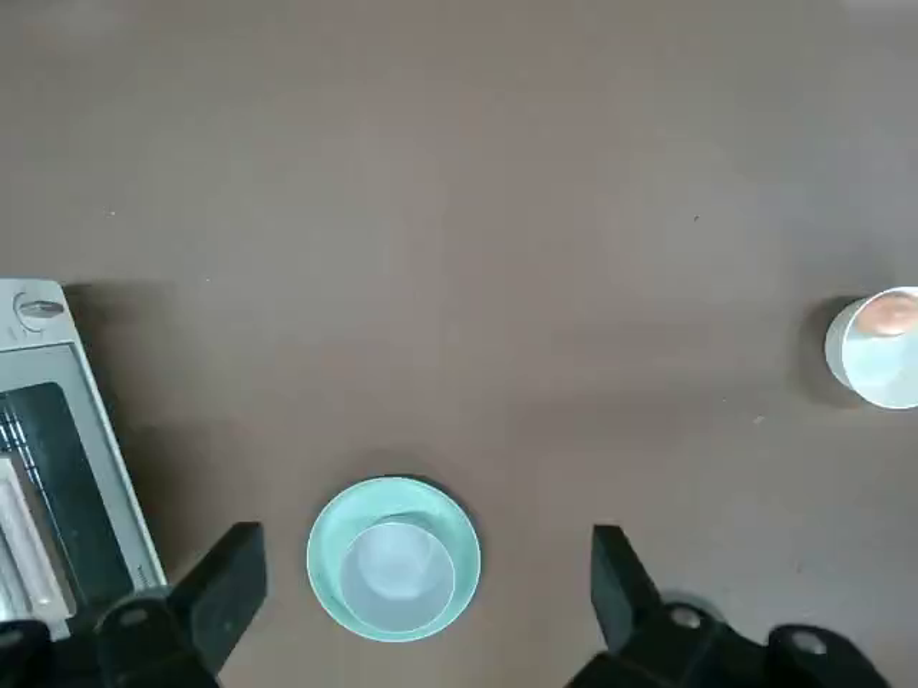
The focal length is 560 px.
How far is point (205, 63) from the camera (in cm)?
56.0
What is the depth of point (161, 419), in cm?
59.8
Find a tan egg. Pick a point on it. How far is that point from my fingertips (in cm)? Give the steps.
Where the fingertips would meet: pixel (432, 532), depth ~ 15.6 cm
Tan egg: pixel (891, 314), depth ~ 55.1 cm
Ahead = object depth - fingertip depth = 55.1 - 15.6 = 39.5 cm
Right of the fingertips ~ 43.8 cm
Down from the fingertips ~ -8.8 cm
Straight-line distance = sqrt(ahead**2 + right**2 + down**2) = sqrt(39.5**2 + 43.8**2 + (-8.8)**2) = 59.6 cm
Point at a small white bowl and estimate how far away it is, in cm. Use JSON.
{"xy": [878, 366], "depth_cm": 58.3}
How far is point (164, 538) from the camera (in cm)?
61.1
